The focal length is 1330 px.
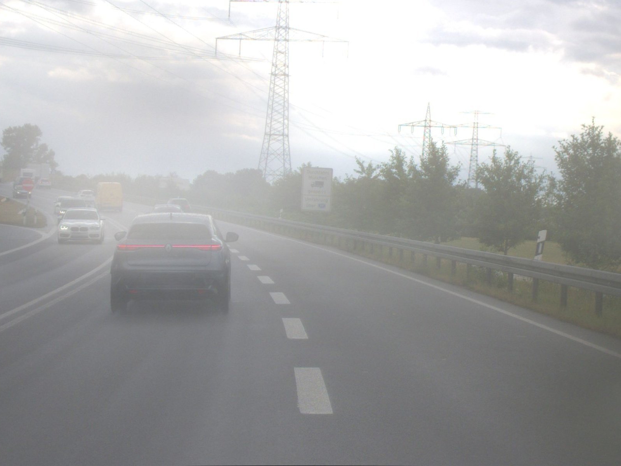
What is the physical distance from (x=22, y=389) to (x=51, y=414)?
1.63m

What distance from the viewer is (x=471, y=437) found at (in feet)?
30.5

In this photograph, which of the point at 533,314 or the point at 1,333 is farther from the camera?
the point at 533,314

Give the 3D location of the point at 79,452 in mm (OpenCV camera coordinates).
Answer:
(-1470, 1384, 8439)

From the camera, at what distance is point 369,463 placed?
8165mm

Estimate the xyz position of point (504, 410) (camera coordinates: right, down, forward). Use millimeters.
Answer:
(1515, 1375, 10405)

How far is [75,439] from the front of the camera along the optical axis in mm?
9070

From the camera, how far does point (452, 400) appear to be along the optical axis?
11.0 m

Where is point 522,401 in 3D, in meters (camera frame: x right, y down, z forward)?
(1.77, 1.40, 11.13)

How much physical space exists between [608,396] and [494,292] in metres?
14.1

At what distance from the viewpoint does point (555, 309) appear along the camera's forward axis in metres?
20.6

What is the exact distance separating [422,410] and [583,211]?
29089 mm

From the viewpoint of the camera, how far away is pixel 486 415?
1015 cm

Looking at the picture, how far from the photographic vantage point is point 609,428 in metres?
9.60

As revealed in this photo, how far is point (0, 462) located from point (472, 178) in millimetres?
51226

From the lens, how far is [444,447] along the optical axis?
8802 mm

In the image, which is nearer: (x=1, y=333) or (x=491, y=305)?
(x=1, y=333)

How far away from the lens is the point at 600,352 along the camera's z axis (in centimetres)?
1481

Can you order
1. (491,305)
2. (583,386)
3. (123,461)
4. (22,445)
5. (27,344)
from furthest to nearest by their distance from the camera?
(491,305)
(27,344)
(583,386)
(22,445)
(123,461)

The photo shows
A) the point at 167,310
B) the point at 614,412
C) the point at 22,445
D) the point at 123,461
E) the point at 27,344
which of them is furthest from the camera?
the point at 167,310

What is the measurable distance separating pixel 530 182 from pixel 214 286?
106 feet

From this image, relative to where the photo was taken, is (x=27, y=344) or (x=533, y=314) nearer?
(x=27, y=344)

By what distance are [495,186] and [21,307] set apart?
30372mm
